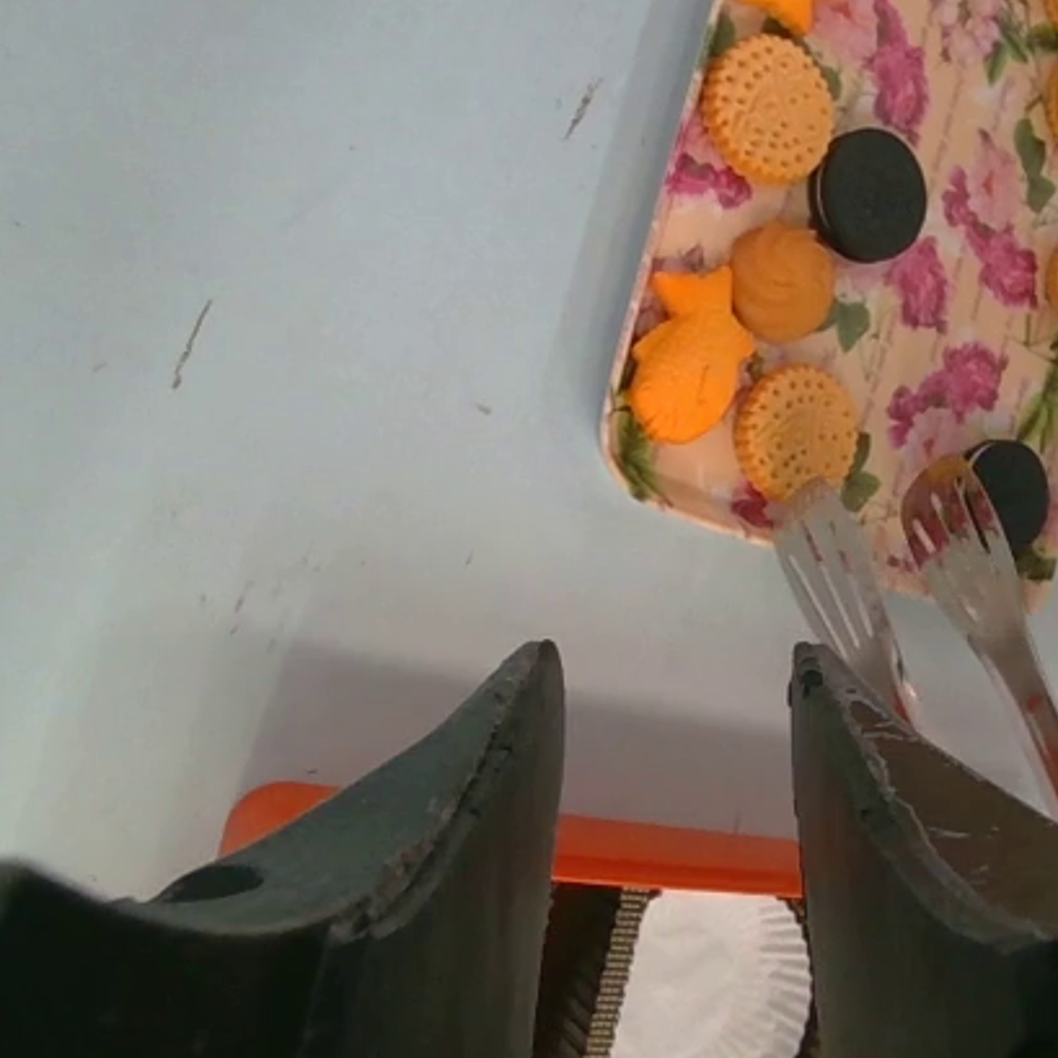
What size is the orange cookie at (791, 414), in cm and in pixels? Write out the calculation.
Actual size ≈ 4.0 cm
Opposite edges: (779, 368), (809, 480)
Size in the image = sqrt((809 - 779)^2 + (480 - 368)^2) = 116 px
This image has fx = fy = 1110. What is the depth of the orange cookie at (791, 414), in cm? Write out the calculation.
Distance from the camera = focal length * actual size / size in the image = 1110 * 4.0 / 116 = 38.3 cm
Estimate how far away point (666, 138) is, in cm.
36.6
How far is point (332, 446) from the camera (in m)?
0.317
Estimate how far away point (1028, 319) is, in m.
0.453
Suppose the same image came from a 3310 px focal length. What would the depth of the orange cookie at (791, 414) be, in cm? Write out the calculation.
Distance from the camera = focal length * actual size / size in the image = 3310 * 4.0 / 116 = 114.1 cm
